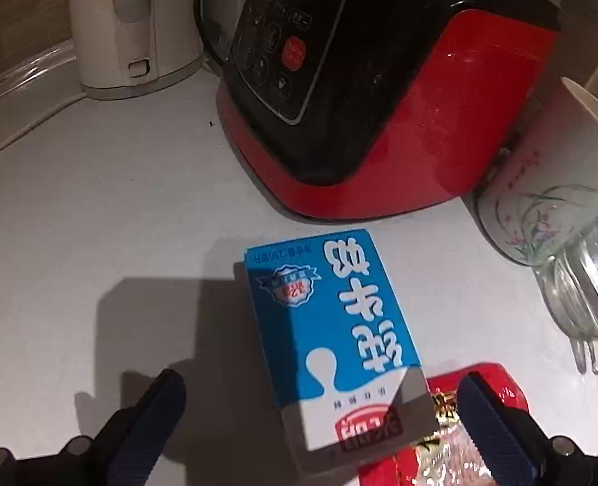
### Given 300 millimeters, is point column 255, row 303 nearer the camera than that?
Yep.

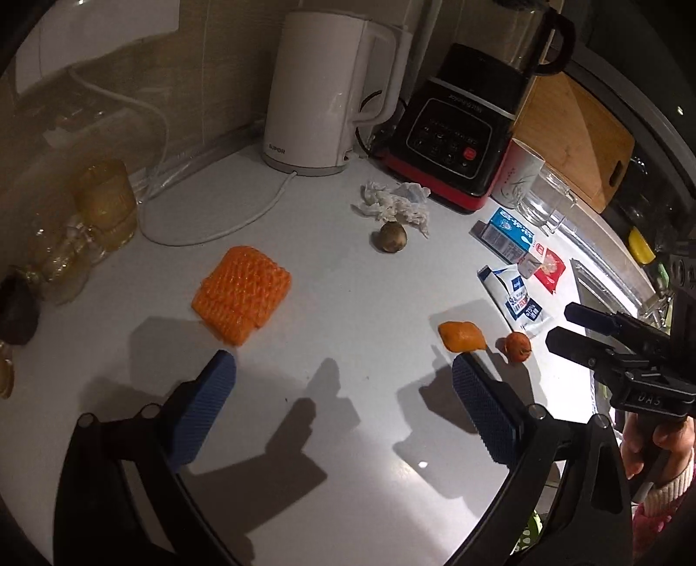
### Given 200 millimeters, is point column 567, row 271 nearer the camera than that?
Nope.

